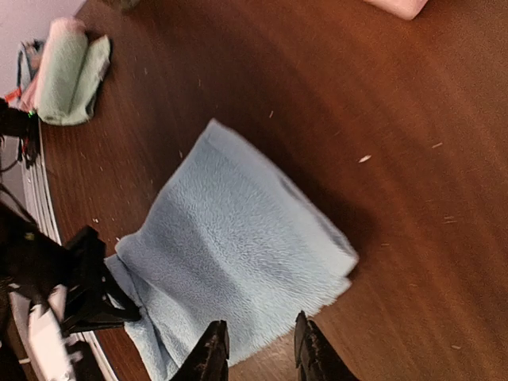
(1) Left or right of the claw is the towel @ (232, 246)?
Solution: left
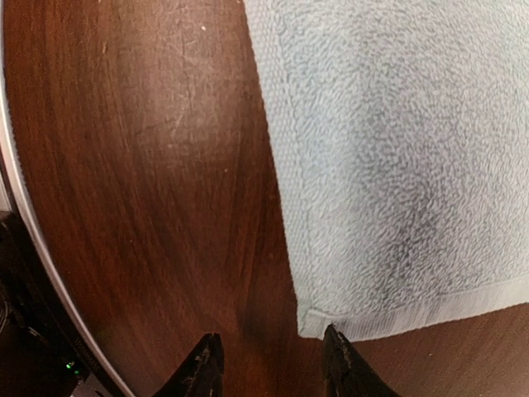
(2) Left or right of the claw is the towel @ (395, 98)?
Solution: right
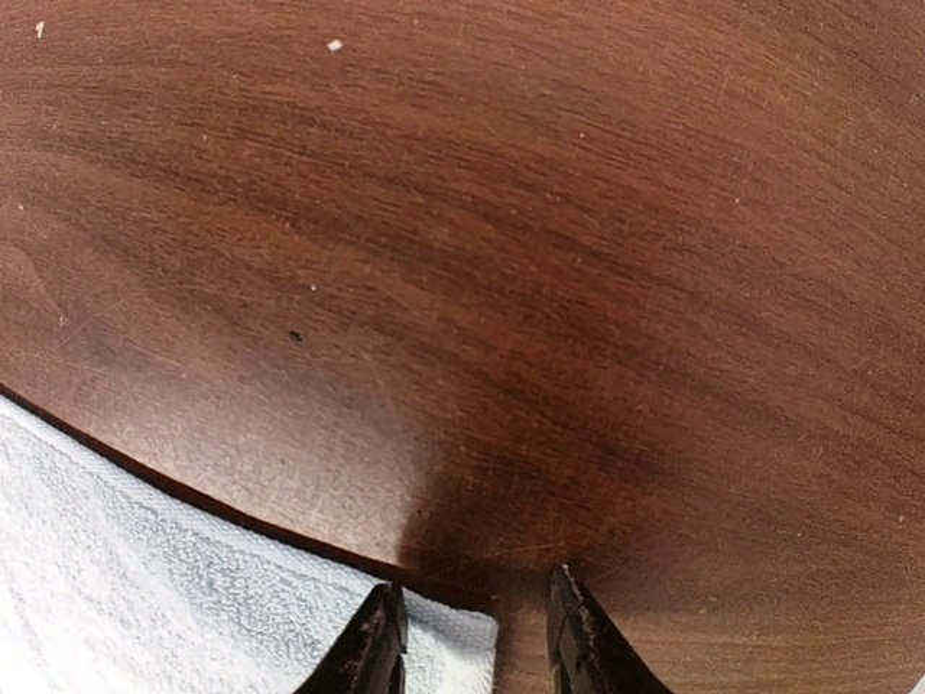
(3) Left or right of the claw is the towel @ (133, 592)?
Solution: left
